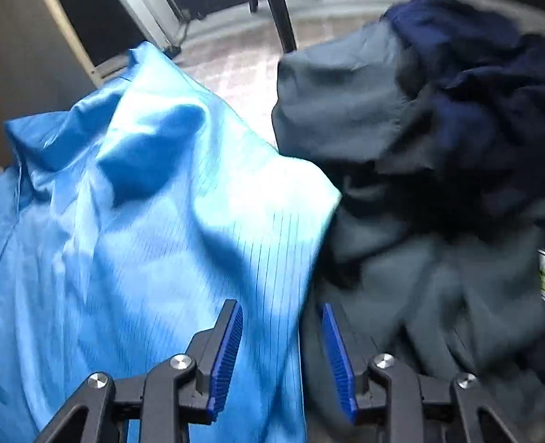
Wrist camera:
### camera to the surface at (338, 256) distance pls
Its depth is about 163 millimetres.

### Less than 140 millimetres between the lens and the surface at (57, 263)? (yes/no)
No.

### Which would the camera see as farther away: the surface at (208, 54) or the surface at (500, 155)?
The surface at (208, 54) is further away.

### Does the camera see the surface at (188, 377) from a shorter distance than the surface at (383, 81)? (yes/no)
Yes.

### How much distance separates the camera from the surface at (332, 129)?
About 172 millimetres.

